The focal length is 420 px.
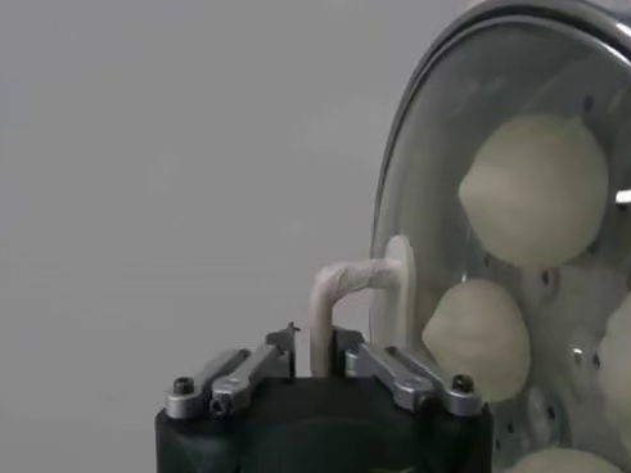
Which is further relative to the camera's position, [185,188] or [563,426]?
[185,188]

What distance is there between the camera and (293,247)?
51.6 centimetres

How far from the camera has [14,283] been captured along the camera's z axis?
0.48 m

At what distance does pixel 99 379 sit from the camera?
49.3 cm

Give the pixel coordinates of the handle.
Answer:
(359, 282)

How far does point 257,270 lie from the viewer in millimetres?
515

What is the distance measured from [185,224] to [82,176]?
13.5 centimetres

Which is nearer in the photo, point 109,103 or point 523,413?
point 523,413

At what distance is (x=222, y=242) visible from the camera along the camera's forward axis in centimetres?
51.0

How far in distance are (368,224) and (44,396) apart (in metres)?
0.44

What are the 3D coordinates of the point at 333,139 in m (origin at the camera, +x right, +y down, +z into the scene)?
(0.021, -0.117, 0.515)

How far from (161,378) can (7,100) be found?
38.0cm

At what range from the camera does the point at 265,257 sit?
51.5 cm

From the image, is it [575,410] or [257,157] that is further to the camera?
[257,157]

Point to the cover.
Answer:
(428, 180)

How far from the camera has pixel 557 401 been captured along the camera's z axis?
233 millimetres

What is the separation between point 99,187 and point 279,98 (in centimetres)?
24.2

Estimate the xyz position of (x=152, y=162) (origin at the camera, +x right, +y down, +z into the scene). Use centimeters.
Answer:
(-19.8, -8.9, 49.9)

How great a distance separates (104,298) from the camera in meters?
0.49
